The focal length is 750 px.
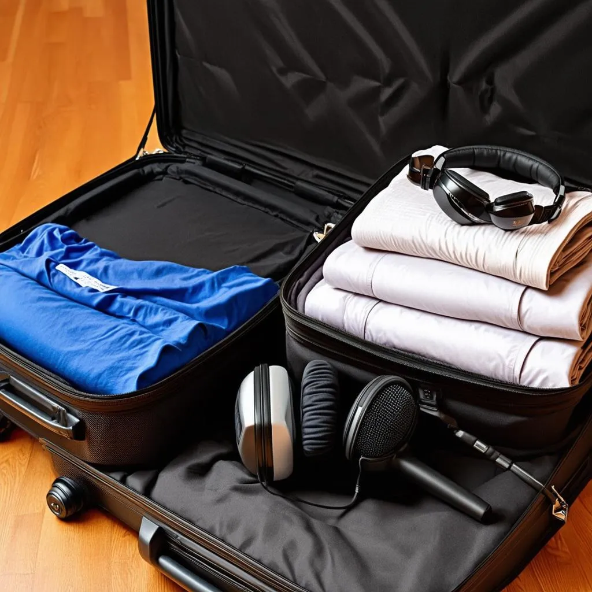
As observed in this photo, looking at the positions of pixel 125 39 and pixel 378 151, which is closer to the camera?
pixel 378 151

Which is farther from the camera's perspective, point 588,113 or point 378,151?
point 378,151

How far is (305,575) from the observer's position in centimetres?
88

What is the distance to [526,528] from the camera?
0.93 m

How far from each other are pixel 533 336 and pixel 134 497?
22.2 inches

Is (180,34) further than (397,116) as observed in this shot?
Yes

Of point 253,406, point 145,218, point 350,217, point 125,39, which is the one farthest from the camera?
point 125,39

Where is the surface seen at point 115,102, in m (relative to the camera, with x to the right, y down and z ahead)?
(-0.52, -0.56, 2.19)

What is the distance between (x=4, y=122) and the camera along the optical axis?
213 centimetres

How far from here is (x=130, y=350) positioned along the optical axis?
3.48ft

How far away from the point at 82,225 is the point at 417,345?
30.1 inches

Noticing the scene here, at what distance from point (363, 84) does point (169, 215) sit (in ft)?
1.49

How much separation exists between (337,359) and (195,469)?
0.82ft

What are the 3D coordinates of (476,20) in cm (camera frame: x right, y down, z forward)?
(26, -40, 109)

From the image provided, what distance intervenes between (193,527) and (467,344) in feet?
1.37

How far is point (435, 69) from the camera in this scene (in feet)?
3.85

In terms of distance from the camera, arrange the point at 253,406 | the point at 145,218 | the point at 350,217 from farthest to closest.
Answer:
the point at 145,218
the point at 350,217
the point at 253,406

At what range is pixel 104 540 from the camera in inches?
42.6

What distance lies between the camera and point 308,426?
955mm

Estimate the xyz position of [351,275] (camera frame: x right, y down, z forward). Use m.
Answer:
(0.08, -0.03, 1.06)

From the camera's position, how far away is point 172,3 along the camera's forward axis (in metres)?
1.50

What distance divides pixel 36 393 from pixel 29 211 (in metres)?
0.79

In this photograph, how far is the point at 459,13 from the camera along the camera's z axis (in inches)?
43.4
